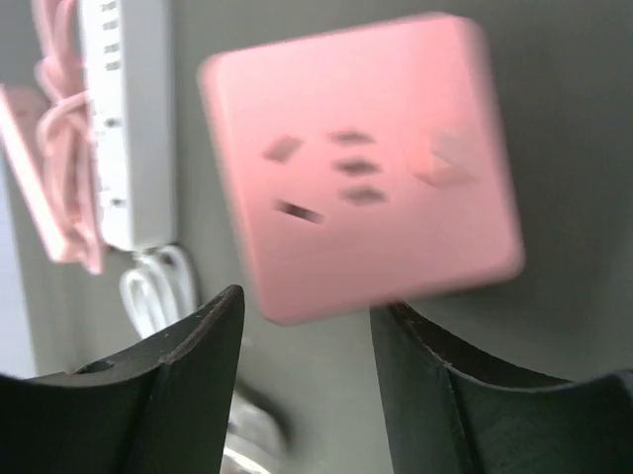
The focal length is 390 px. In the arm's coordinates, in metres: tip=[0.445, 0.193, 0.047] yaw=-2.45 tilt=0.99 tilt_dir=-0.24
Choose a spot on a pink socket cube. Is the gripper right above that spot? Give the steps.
Pink socket cube: pixel (361, 150)
Where the gripper would land: (350, 280)
Error right in the picture ≈ 0.048 m
Error up in the picture ≈ 0.049 m
Picture right, in the arm's axes = (cos(yaw), sin(yaw)) = (cos(-2.45), sin(-2.45)) = (-0.770, -0.638)
Picture up, in the arm's axes = (-sin(yaw), cos(yaw)) = (0.638, -0.770)
Move = error right * picture right + error up * picture up = 0.048 * (-0.770, -0.638) + 0.049 * (0.638, -0.770) = (-0.006, -0.068) m
Goal = tip + move = (0.445, 0.193) + (-0.006, -0.068) = (0.439, 0.125) m
Distance to move = sqrt((-0.006)^2 + (-0.068)^2) = 0.068 m
Lined up (within 0.02 m)? 0.068 >= 0.02, so no
